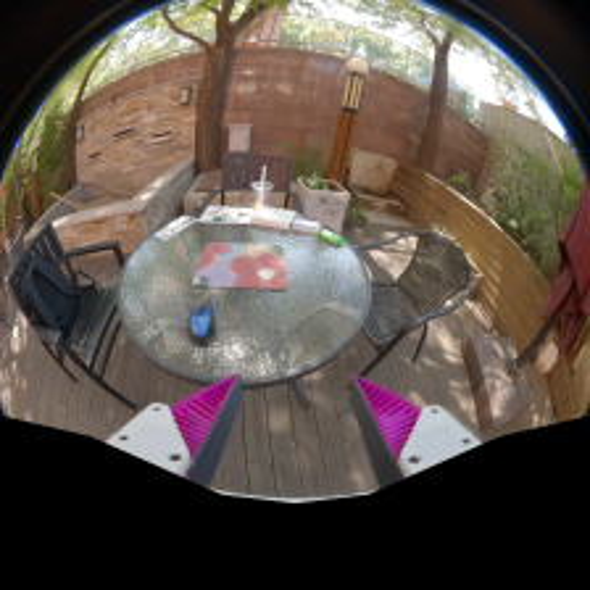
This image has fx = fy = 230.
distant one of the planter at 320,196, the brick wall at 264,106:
the brick wall
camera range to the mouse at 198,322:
0.5 metres
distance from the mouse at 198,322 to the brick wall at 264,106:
3.6 metres
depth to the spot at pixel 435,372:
1.3 metres
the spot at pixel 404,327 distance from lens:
0.8 metres
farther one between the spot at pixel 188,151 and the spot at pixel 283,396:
the spot at pixel 188,151
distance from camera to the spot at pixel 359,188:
3.5 metres
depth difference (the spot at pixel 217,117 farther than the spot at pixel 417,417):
2.4 metres
